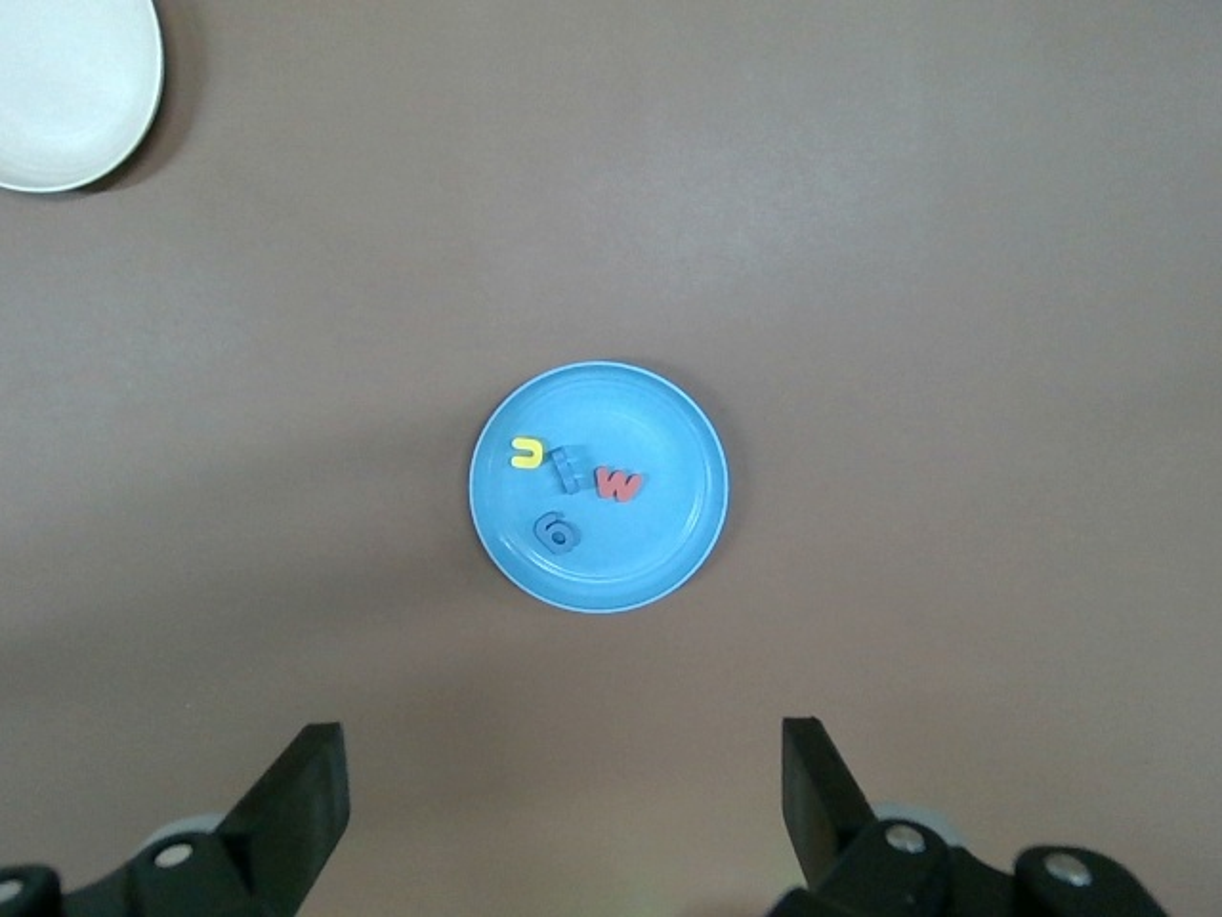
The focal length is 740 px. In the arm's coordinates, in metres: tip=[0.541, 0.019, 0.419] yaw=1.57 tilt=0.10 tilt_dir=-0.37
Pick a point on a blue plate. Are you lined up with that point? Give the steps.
Blue plate: pixel (650, 564)
Where the gripper would land: (614, 428)
Offset right in the image ~ 0.027 m
Offset up in the image ~ -0.110 m
Image right, in the arm's axes = (cos(yaw), sin(yaw)) = (cos(1.57), sin(1.57)) = (0.001, 1.000)
Image up, in the arm's axes = (-sin(yaw), cos(yaw)) = (-1.000, 0.001)
Move = offset right * image right + offset up * image up = 0.027 * (0.001, 1.000) + (-0.110) * (-1.000, 0.001) = (0.110, 0.027) m
Target = tip + move = (0.541, 0.019) + (0.110, 0.027) = (0.651, 0.046) m
Length of the move = sqrt(0.110**2 + 0.027**2) = 0.113 m
Lined up (within 0.02 m)? 0.113 >= 0.02, so no
